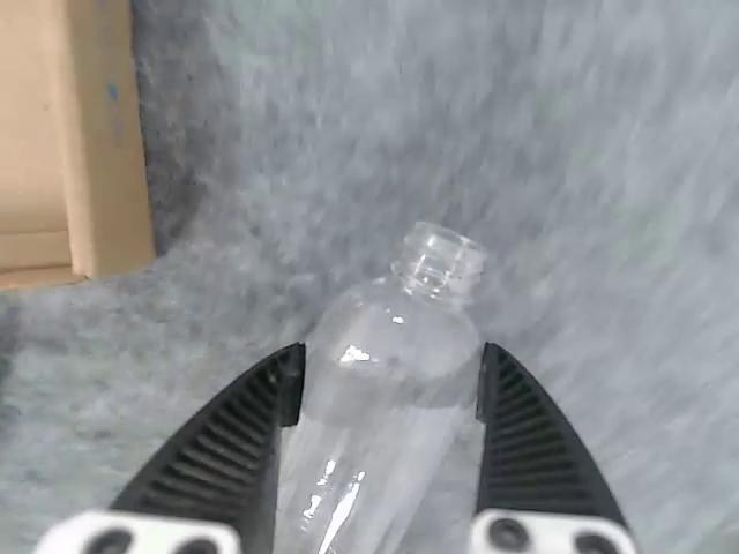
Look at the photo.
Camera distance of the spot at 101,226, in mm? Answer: Depth: 126 mm.
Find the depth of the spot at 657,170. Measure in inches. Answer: I'd estimate 7.5 in.
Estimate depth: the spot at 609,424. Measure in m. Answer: Close to 0.200 m.
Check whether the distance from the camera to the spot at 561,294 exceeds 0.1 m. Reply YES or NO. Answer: YES
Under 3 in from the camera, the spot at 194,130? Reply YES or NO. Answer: NO
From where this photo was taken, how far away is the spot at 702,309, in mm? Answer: Roughly 200 mm.
